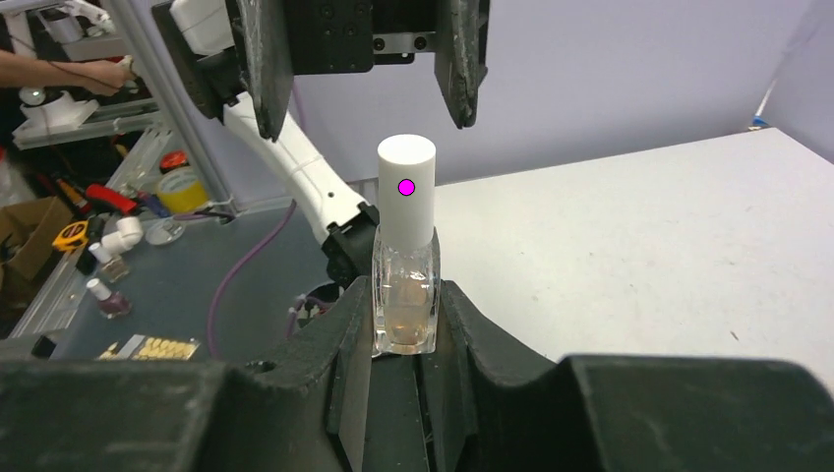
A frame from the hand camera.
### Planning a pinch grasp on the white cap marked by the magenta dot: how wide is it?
15 mm

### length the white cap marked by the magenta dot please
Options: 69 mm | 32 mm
32 mm

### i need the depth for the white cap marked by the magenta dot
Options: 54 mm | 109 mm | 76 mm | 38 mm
109 mm

